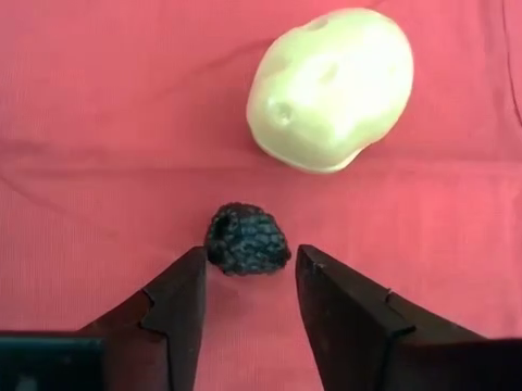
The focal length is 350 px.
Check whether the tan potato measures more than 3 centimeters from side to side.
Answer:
yep
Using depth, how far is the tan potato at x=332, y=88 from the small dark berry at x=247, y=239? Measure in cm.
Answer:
About 4.9 centimeters apart.
